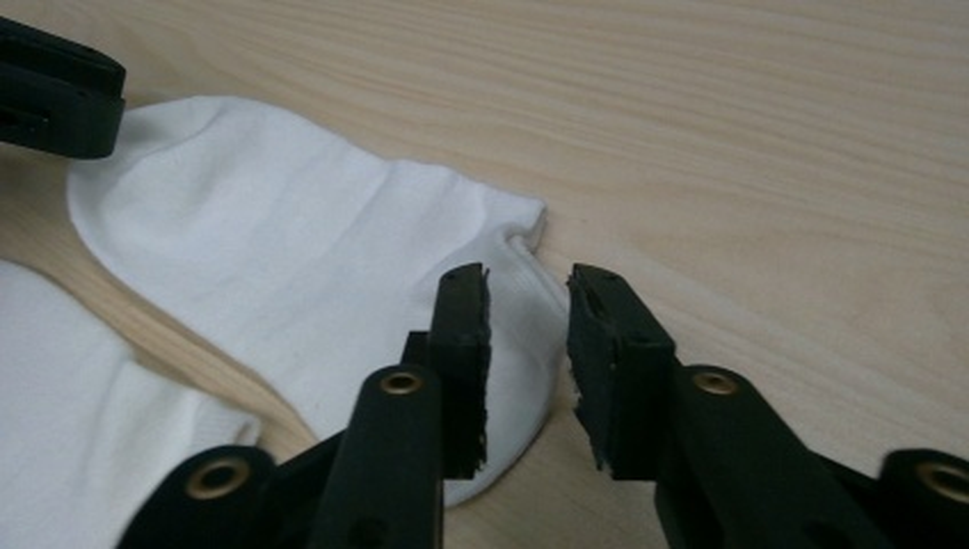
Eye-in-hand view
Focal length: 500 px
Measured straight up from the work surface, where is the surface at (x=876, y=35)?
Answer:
0.0 cm
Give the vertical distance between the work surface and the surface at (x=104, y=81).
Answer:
2.4 cm
